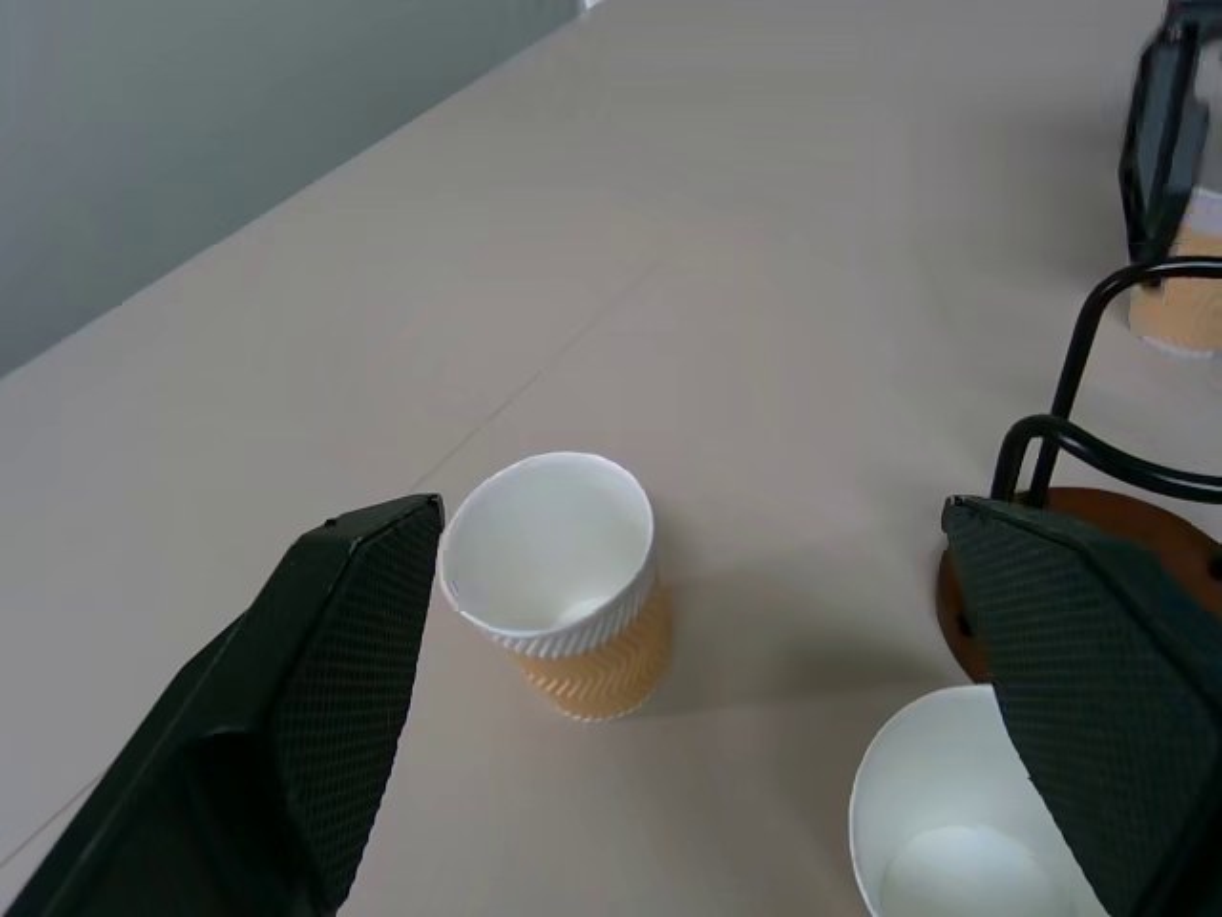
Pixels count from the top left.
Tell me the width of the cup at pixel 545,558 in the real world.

Just about 64 millimeters.

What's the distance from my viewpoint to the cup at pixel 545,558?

Looks like 288 millimeters.

